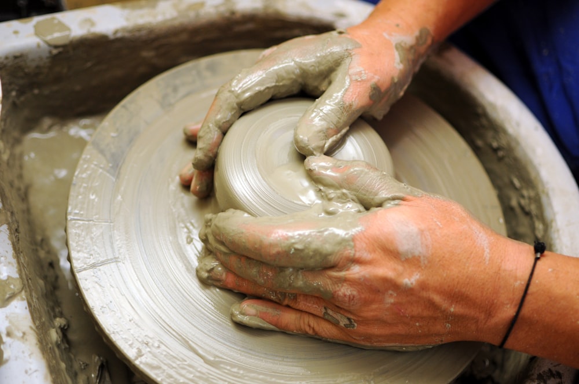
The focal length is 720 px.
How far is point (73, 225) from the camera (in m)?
0.44
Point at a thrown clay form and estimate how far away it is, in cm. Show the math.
Location: (279, 162)
Endpoints: (215, 174), (380, 138)
Span in the image = √((380 − 215)² + (174 − 138)²) = 169 px
True span ≈ 9.6 cm
Depth = focal length × true span ÷ span in the image = 720 × 9.6 ÷ 169 = 40.9 cm
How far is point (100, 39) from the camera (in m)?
0.52
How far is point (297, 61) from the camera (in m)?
0.43
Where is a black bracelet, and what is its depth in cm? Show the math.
Location: (538, 256)
Endpoints: (501, 347), (541, 242)
Span in the image = √((541 − 501)² + (347 − 242)²) = 112 px
True span ≈ 6.3 cm
Depth = focal length × true span ÷ span in the image = 720 × 6.3 ÷ 112 = 40.5 cm
